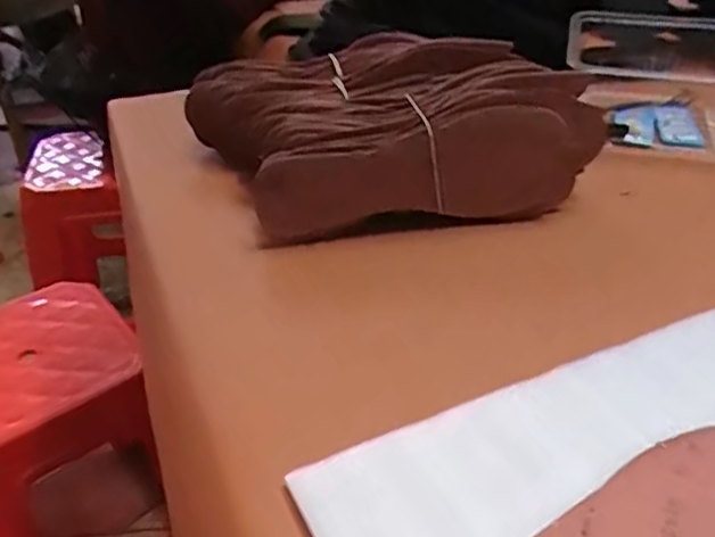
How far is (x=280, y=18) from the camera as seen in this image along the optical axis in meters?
1.246

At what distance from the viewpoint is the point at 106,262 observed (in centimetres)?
243.7

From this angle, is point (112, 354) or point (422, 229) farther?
point (112, 354)

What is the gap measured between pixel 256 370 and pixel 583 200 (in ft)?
1.088

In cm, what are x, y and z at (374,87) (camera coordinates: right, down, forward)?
(1.6, -17.8, 70.4)

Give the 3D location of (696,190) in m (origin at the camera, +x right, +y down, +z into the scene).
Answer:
(0.316, -0.073, 0.671)

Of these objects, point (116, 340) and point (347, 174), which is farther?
point (116, 340)

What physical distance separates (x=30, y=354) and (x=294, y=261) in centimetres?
69.7

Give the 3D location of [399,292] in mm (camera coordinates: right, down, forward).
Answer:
(34, 20, 580)

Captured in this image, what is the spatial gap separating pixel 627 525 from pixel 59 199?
164.2 centimetres

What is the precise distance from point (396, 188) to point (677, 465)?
31.1 centimetres

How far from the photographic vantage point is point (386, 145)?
588mm

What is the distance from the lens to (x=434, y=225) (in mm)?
609

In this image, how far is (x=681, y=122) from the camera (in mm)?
766

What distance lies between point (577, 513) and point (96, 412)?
0.768 metres

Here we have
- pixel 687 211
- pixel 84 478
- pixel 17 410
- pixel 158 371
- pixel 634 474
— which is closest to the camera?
pixel 634 474

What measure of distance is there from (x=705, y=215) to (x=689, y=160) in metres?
0.077

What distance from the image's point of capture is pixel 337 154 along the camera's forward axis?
1.927ft

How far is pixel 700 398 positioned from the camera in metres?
0.422

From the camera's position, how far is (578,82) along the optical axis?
595 mm

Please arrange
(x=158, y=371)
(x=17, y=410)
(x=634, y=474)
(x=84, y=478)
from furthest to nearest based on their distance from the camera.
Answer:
(x=84, y=478)
(x=17, y=410)
(x=158, y=371)
(x=634, y=474)

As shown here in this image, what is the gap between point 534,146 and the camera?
23.04 inches

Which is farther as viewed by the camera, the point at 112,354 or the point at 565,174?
the point at 112,354
